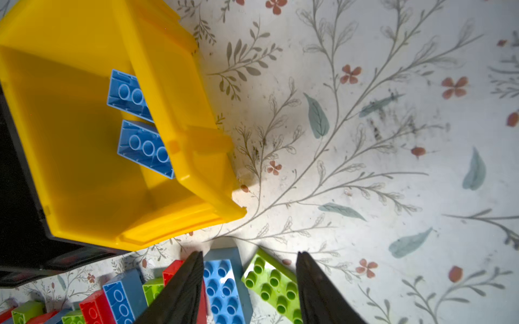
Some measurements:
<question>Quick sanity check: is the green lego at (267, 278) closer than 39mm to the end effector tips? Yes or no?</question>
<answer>no</answer>
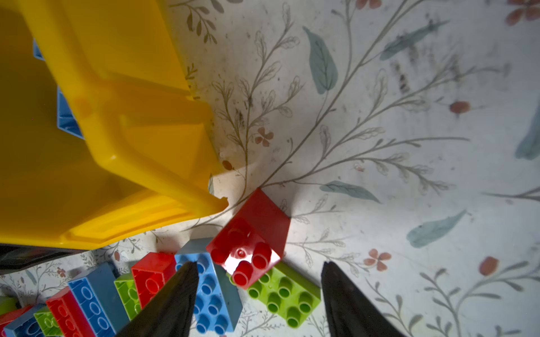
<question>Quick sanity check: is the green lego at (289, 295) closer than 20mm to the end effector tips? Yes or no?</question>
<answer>no</answer>
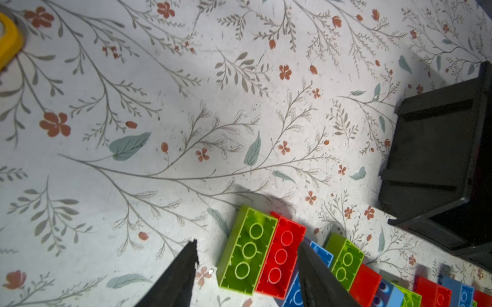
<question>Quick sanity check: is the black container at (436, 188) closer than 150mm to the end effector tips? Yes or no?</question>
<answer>no</answer>
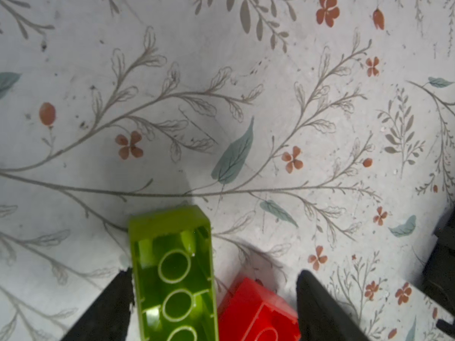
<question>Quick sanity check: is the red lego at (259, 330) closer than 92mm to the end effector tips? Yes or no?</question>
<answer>yes</answer>
